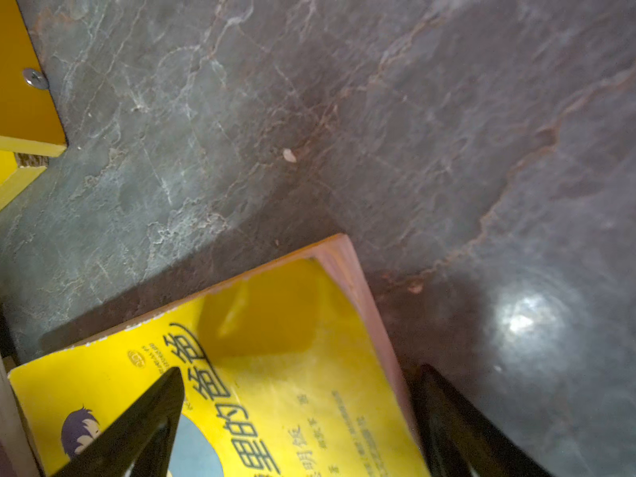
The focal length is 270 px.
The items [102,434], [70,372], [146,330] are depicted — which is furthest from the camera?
[70,372]

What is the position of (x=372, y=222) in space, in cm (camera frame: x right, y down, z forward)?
(1.9, -0.6, 9.8)

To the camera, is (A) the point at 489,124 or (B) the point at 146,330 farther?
(B) the point at 146,330

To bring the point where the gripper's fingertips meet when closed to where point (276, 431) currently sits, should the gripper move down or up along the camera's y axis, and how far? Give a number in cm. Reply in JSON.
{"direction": "down", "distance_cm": 1.9}

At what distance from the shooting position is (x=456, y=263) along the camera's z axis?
9.3 cm

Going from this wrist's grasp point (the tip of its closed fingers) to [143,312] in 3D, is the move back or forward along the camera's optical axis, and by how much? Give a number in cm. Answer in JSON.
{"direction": "forward", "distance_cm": 3.9}

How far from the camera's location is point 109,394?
12.4 centimetres

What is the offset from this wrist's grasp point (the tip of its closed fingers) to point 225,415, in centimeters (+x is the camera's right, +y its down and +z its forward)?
(-2.8, 1.8, 1.2)

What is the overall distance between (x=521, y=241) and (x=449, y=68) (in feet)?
0.179

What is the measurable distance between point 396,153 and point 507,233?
0.134ft

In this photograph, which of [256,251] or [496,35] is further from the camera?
[256,251]

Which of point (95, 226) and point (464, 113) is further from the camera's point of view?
point (95, 226)

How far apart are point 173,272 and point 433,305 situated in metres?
0.114

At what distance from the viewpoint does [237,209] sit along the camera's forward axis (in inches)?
4.41

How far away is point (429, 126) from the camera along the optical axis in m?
0.090

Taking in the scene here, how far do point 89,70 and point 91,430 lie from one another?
176 millimetres

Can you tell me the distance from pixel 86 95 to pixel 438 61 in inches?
6.41

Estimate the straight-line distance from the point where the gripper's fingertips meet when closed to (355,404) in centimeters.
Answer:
2.2

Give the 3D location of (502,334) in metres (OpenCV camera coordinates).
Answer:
(0.058, 0.029, 0.092)

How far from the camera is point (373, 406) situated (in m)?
0.087

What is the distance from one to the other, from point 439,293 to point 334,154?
58 millimetres

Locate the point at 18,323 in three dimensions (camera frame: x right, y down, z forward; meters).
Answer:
(-0.207, 0.055, 0.168)

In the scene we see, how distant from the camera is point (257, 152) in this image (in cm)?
10.6

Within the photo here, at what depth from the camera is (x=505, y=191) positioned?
0.087m

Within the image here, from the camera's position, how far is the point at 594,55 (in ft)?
0.255

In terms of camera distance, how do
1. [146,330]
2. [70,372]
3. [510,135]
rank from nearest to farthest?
[510,135]
[146,330]
[70,372]

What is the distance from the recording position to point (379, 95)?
0.302ft
